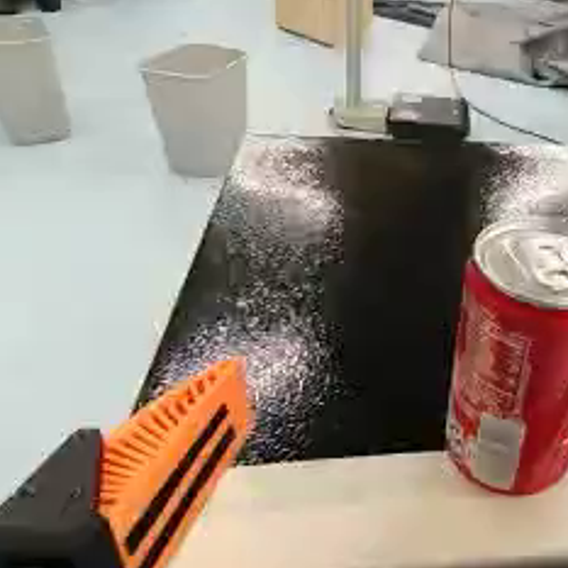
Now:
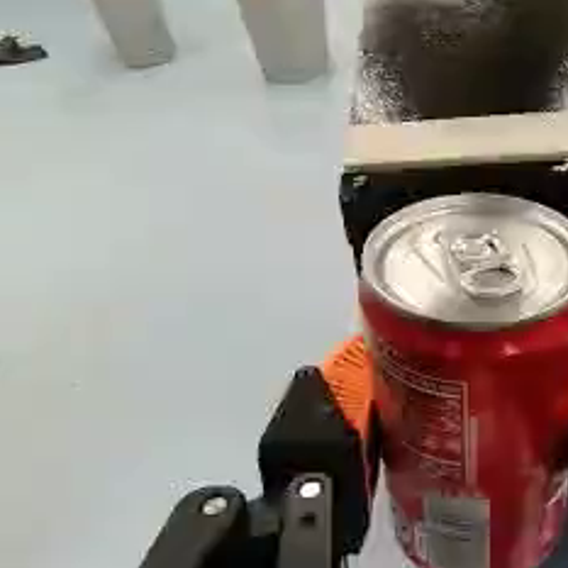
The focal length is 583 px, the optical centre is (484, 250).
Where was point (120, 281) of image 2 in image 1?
out of view
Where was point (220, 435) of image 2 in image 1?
out of view
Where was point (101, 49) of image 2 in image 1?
out of view
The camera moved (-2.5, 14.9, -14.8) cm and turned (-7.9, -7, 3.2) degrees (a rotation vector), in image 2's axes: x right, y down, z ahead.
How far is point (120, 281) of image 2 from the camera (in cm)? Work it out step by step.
Same point in image 1: out of view, so can't triangulate
Depth by eye: about 144.4 cm
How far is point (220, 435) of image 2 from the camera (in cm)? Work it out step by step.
Same point in image 1: out of view, so can't triangulate
Depth by eye: about 112.3 cm
